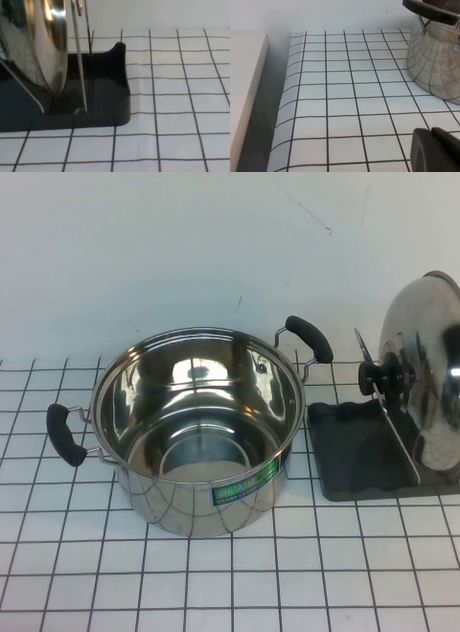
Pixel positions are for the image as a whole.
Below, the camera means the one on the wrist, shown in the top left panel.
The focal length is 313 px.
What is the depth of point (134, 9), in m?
0.536
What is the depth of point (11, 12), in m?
0.268
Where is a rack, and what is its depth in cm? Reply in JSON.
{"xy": [108, 96], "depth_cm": 41.4}
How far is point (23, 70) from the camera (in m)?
0.308
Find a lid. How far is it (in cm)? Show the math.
Location: (41, 39)
Opposite edges: (1, 46), (67, 46)
Apparent span = 67 - 1 = 66 px
Physical span ≈ 6.7 cm
Depth = focal length * physical span / apparent span = 313 * 6.7 / 66 = 31.8 cm
